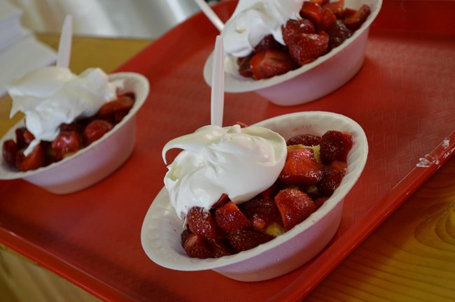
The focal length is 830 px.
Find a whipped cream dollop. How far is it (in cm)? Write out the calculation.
Location: (222, 166)
Edge pixels: (165, 182), (285, 146)
Size in pixels = sqrt((285 - 165)^2 + (182 - 146)^2) = 125 px
Actual size: about 8.2 cm
Distance from the camera = focal length * actual size / size in pixels = 830 * 8.2 / 125 = 54.4 cm
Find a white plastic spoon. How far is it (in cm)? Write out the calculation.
Location: (218, 84)
Edge pixels: (217, 125), (218, 35)
Size in pixels = sqrt((218 - 217)^2 + (125 - 35)^2) = 90 px
Actual size: about 6.6 cm
Distance from the camera = focal length * actual size / size in pixels = 830 * 6.6 / 90 = 60.9 cm
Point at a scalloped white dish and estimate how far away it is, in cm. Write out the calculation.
Location: (281, 245)
Edge pixels: (164, 266), (367, 153)
Size in pixels = sqrt((367 - 164)^2 + (266 - 153)^2) = 232 px
Actual size: about 15.3 cm
Distance from the camera = focal length * actual size / size in pixels = 830 * 15.3 / 232 = 54.7 cm
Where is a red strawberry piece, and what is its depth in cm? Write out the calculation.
Location: (271, 63)
Edge pixels: (250, 66), (293, 61)
Size in pixels = sqrt((293 - 250)^2 + (66 - 61)^2) = 43 px
Actual size: about 3.6 cm
Distance from the camera = focal length * actual size / size in pixels = 830 * 3.6 / 43 = 69.5 cm
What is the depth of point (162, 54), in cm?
94.7
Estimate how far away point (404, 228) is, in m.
0.550
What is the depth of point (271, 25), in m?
0.699
